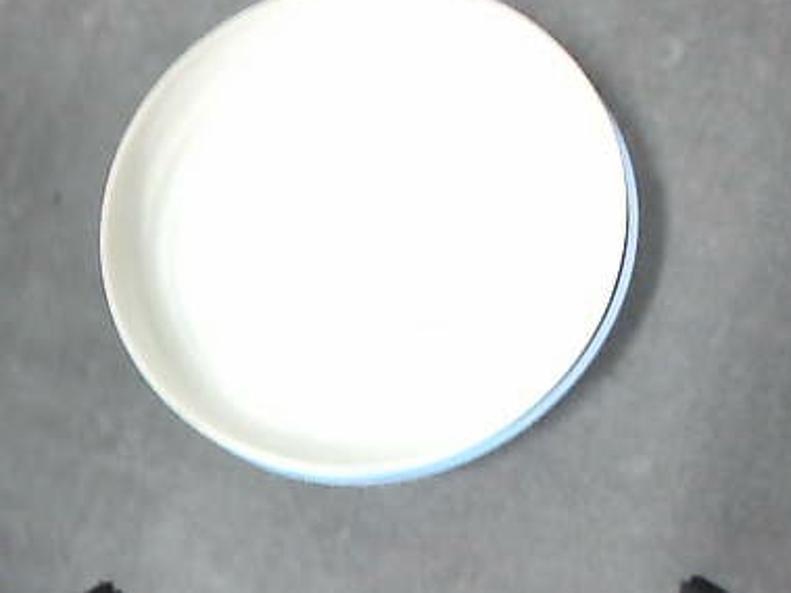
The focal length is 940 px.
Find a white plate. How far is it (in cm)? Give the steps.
Position in the image: (368, 211)
Endpoints: (154, 390), (578, 71)
Apparent span = sqrt((578 - 154)**2 + (390 - 71)**2) = 531 px
Real span ~ 20.5 cm
Distance = focal length * real span / apparent span = 940 * 20.5 / 531 = 36.3 cm
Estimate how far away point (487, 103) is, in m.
0.392
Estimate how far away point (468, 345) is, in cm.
36.3
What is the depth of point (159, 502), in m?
0.374
